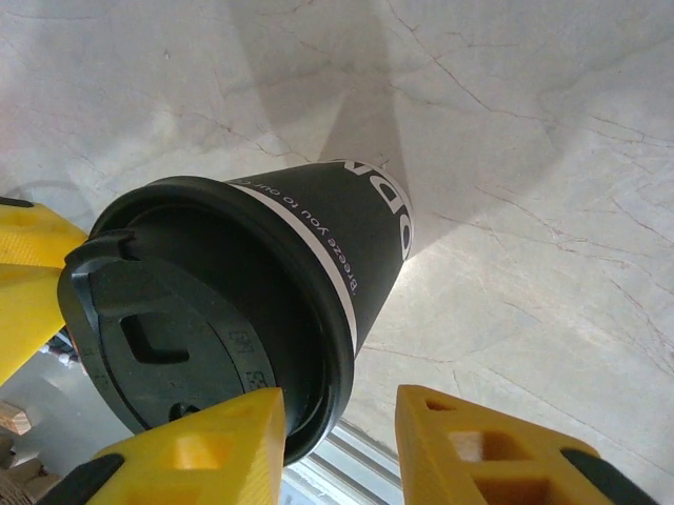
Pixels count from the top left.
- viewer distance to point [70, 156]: 30 centimeters
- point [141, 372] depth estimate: 11 centimeters
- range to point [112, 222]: 11 centimeters
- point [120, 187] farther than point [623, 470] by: 9 centimeters
